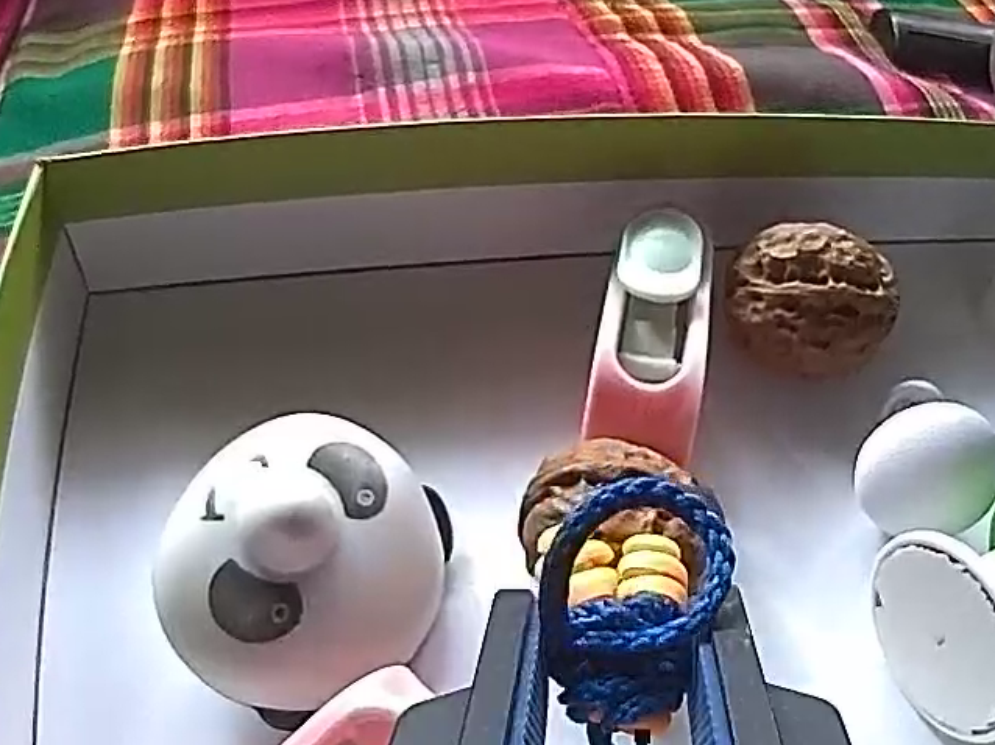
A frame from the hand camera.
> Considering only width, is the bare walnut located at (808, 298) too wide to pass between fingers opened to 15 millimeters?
yes
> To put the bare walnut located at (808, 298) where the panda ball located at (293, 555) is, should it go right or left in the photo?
left
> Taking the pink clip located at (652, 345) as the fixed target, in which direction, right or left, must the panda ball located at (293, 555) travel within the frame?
right
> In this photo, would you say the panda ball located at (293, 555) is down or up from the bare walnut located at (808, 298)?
down
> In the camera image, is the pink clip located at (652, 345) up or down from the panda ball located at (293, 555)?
up
